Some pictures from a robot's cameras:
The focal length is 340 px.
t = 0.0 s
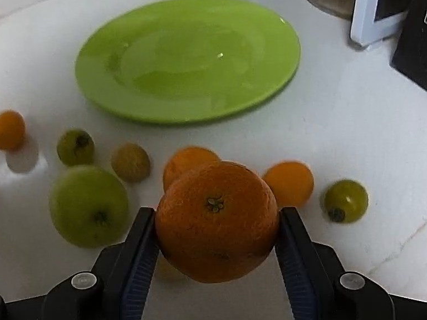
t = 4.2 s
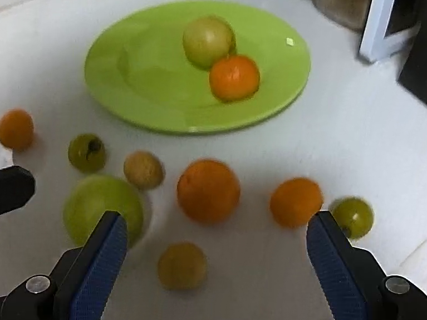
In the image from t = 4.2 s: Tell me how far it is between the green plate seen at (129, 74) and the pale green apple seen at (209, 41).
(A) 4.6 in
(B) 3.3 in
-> B
